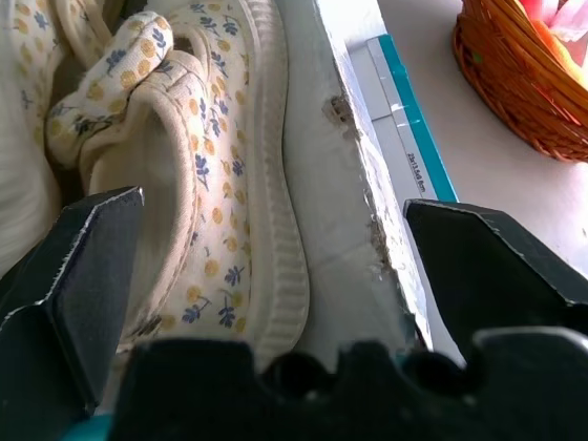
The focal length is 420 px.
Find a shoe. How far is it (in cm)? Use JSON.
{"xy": [175, 116], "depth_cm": 11.6}
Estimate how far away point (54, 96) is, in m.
0.136
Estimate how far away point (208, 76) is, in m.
0.139
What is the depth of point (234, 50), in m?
0.149
